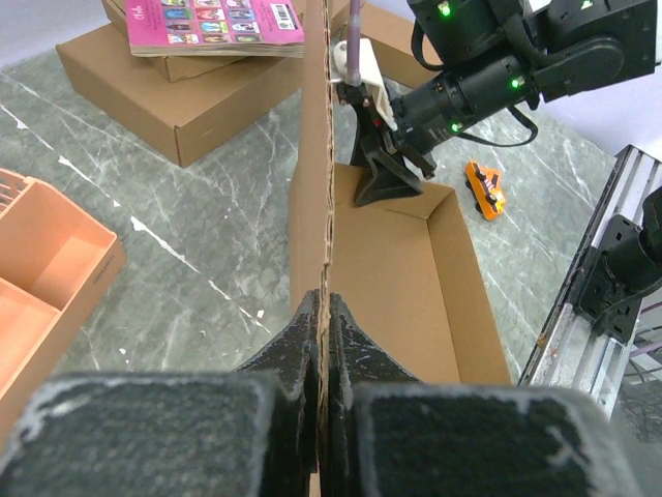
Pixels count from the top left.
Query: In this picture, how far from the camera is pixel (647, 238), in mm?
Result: 464 mm.
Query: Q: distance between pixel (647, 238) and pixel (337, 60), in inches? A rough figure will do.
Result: 16 in.
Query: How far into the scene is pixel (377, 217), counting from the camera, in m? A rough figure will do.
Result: 0.50 m.
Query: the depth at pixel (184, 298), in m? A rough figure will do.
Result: 0.40 m.
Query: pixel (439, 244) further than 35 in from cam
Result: Nope.
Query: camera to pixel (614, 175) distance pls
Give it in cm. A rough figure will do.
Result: 64 cm.
